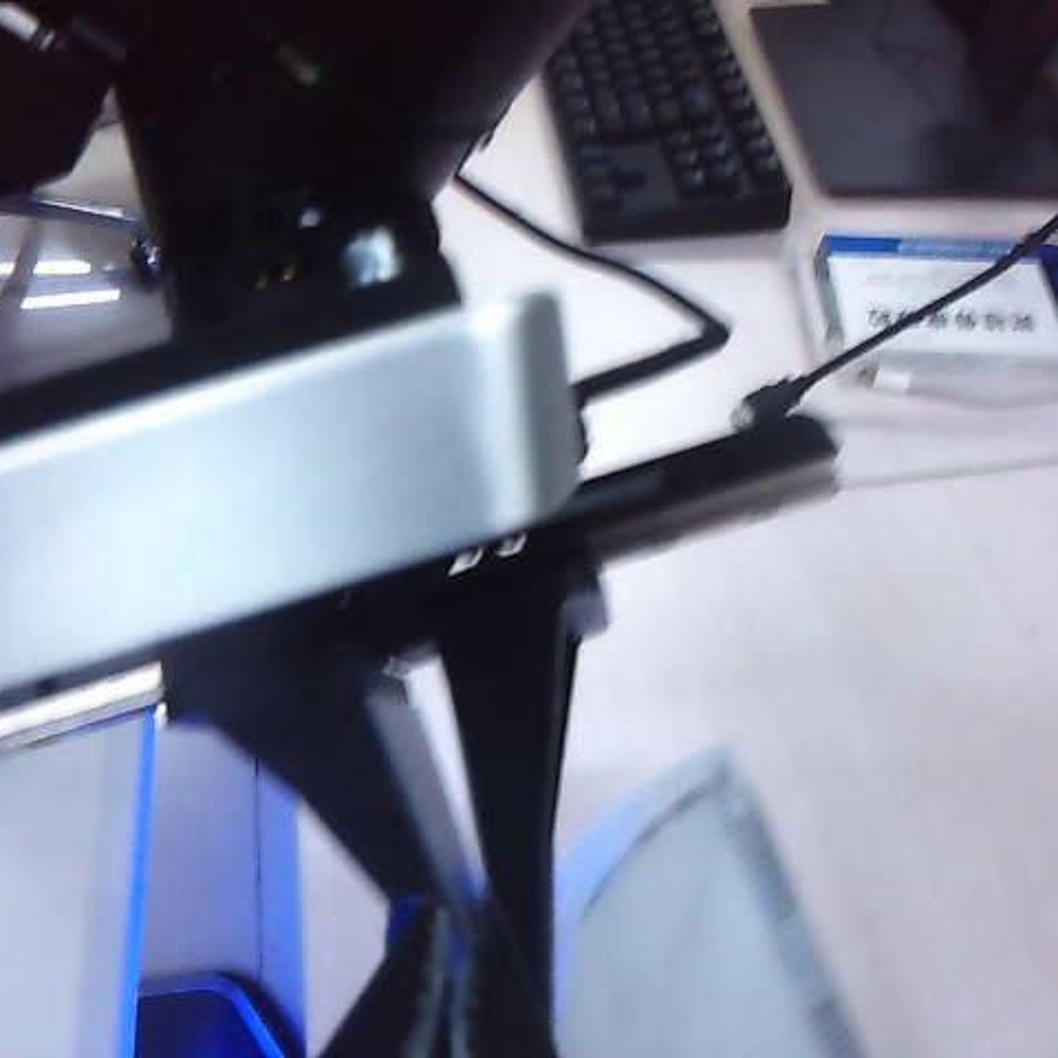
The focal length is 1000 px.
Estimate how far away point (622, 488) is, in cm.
17.7
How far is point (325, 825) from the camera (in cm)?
16.6
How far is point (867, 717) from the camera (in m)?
0.47
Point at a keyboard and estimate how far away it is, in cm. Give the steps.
Pixel: (664, 137)
Edge pixels: (563, 147), (753, 98)
Size in the image = √((753 − 563)² + (147 − 98)²) = 196 px
Real size ≈ 13.6 cm
Depth = focal length × real size / size in the image = 1000 × 13.6 / 196 = 69.4 cm
